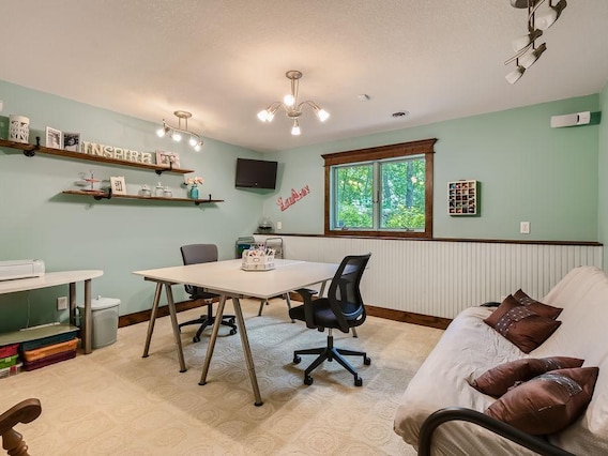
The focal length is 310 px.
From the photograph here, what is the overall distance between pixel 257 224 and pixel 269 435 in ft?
13.0

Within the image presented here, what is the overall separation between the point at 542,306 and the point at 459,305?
1.33 meters

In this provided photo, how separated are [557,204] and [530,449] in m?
2.93

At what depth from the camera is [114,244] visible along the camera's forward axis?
11.9ft

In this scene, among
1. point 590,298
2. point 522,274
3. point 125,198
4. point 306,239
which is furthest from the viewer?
point 306,239

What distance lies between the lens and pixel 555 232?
310cm

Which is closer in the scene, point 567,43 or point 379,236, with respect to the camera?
point 567,43

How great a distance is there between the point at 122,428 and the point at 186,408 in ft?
1.19

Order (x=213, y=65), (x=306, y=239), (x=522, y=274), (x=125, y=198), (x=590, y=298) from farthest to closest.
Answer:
(x=306, y=239) → (x=125, y=198) → (x=522, y=274) → (x=213, y=65) → (x=590, y=298)

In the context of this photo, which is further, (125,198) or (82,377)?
(125,198)

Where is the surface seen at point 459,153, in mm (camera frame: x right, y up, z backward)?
(1850, 884, -3608)

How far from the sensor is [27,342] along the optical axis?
260cm

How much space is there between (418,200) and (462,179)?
0.60m

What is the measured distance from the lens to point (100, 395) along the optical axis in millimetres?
2201

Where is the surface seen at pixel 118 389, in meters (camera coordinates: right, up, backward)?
(-1.37, -1.19, -2.28)

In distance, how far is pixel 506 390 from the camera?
1361 millimetres

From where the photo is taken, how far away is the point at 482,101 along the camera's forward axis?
3112 millimetres

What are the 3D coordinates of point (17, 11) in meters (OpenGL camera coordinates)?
(-1.74, 1.32, -1.88)

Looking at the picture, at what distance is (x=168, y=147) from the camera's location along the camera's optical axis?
409cm

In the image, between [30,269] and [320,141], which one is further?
[320,141]

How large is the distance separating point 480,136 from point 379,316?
8.20ft

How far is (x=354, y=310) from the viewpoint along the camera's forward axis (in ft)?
8.11

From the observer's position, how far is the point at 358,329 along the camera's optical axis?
3.55 metres
